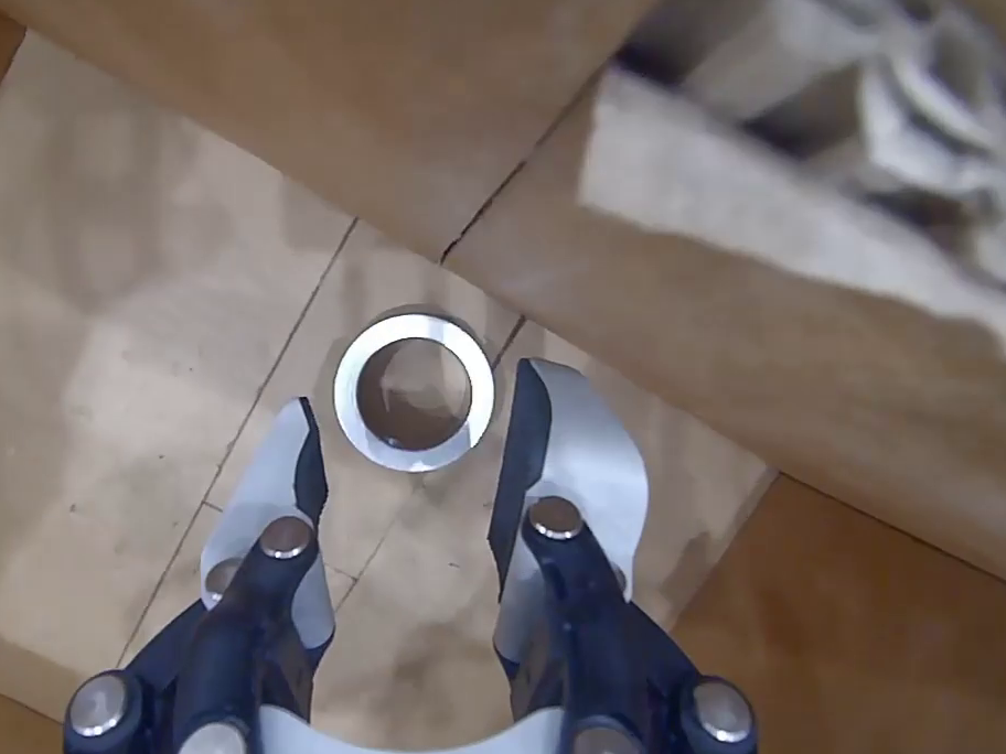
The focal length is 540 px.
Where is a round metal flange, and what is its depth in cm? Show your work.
Position in the image: (406, 326)
Endpoints: (334, 399), (493, 385)
Size in the image = sqrt((493 - 334)^2 + (399 - 385)^2) = 160 px
Actual size ≈ 5.0 cm
Depth = focal length * actual size / size in the image = 540 * 5.0 / 160 = 16.9 cm
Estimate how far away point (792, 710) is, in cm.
13.1
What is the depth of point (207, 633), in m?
0.072
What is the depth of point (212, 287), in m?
0.176
